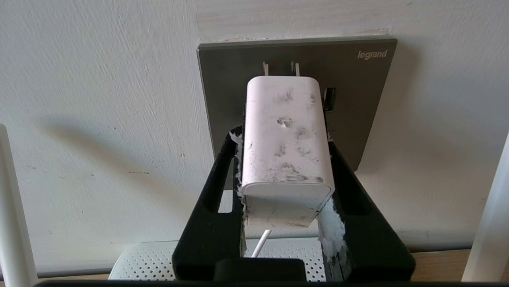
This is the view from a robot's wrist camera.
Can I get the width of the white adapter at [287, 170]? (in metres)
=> 0.029 m
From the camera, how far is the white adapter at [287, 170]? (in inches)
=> 3.3 in
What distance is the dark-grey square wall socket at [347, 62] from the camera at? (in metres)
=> 0.114 m
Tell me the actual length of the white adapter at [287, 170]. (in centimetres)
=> 6.1 cm
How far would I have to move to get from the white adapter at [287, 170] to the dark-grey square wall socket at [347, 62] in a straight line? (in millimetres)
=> 62 mm
